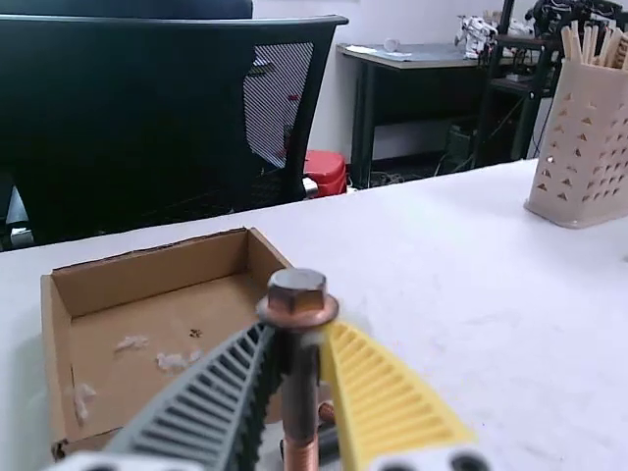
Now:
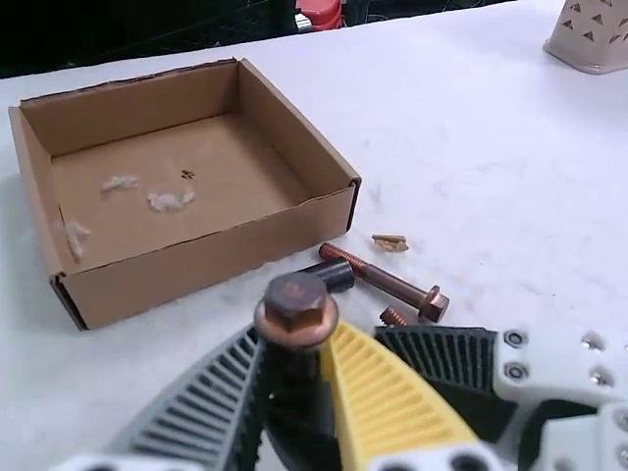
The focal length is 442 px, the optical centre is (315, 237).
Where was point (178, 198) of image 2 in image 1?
[184, 357]
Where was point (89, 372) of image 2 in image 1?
out of view
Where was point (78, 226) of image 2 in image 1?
[86, 387]
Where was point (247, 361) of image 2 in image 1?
on the gripper
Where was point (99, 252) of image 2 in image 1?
[103, 415]
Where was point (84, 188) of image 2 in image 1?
[98, 349]
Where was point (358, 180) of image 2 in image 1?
hidden
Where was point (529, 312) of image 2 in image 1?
out of view
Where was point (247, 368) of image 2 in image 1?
on the gripper
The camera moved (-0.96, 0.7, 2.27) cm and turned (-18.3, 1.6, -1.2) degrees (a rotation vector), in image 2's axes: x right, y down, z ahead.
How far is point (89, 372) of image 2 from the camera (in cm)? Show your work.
In image 1: out of view, so can't triangulate
Estimated depth ≈ 22.9 cm
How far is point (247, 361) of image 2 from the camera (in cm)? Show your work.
In image 1: it moves with the camera, so can't triangulate
Estimated depth ≈ 10.7 cm
